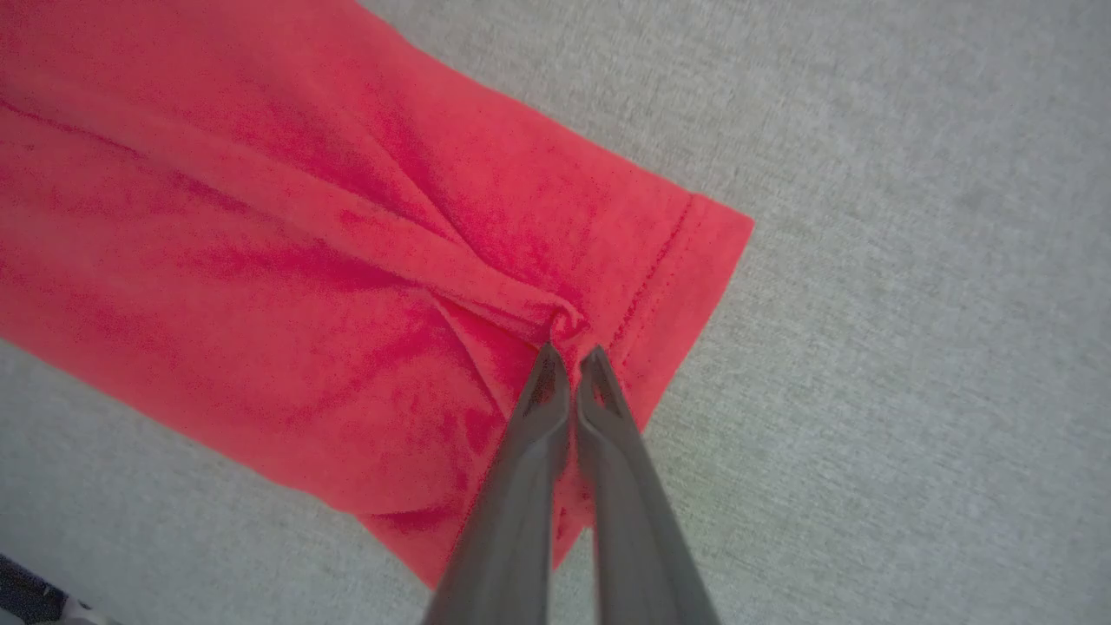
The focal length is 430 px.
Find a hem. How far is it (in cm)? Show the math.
Location: (668, 261)
Edge pixels: (639, 292), (702, 327)
Size in pixels = √((702 - 639)² + (327 - 292)²) = 72 px
True size ≈ 2.0 cm
Distance = focal length · true size / size in pixels = 430 · 2.0 / 72 = 11.9 cm
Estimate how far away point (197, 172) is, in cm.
11.7
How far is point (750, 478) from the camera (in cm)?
12.2
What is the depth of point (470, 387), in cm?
11.9
